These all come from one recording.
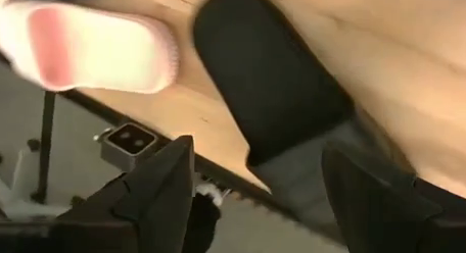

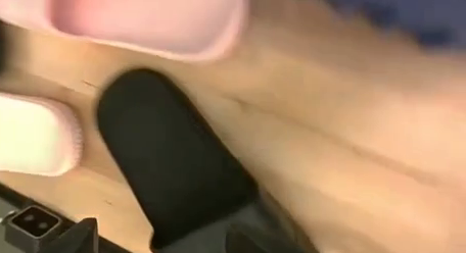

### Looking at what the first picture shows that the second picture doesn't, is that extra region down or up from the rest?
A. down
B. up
A.

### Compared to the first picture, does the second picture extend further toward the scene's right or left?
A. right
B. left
A.

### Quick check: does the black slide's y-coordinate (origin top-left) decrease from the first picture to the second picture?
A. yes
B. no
B.

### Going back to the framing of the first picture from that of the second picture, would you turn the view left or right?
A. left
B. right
A.

